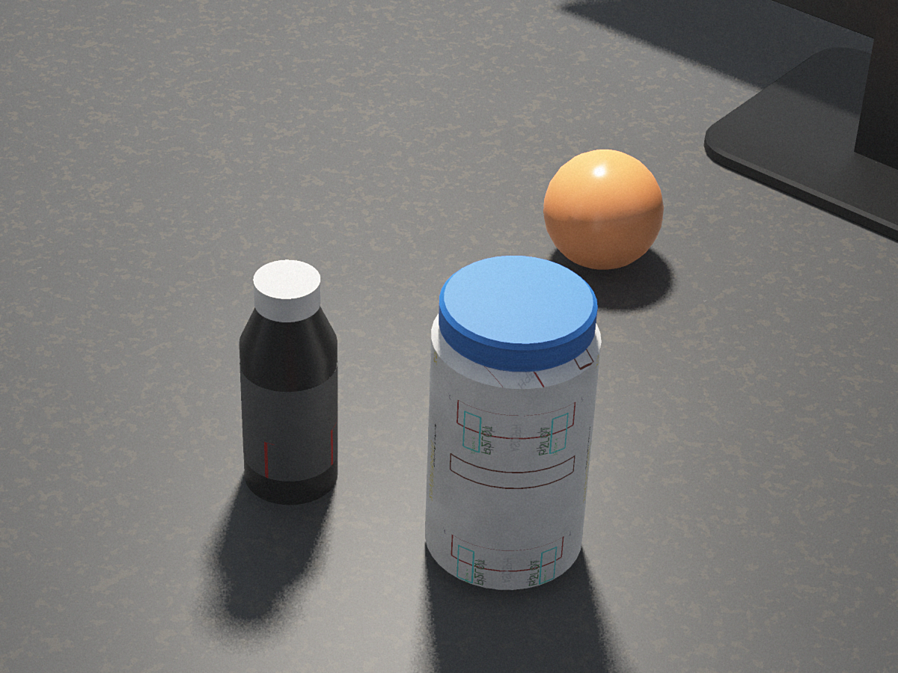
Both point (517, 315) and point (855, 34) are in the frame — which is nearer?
point (517, 315)

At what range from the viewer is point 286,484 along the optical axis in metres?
0.944

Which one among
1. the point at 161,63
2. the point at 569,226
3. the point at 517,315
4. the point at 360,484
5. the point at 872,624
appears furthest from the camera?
the point at 161,63

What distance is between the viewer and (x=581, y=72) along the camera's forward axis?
50.75 inches

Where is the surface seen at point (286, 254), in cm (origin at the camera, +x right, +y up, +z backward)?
(-9.0, 4.6, -111.6)

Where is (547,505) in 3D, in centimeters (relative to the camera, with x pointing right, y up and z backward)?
(4.3, -7.4, -87.6)

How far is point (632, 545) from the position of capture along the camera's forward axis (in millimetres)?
936

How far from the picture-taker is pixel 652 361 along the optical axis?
1.049 metres

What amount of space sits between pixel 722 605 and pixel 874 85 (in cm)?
39.7

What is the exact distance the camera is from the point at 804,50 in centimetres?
132.2

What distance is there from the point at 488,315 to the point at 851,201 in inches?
15.48

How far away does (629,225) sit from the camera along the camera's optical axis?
107.3 centimetres

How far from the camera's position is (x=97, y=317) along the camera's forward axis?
106.5cm

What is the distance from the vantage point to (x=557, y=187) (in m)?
1.085

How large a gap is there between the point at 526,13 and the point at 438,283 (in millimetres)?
319

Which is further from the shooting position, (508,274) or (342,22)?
(342,22)

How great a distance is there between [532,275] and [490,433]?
2.80 inches
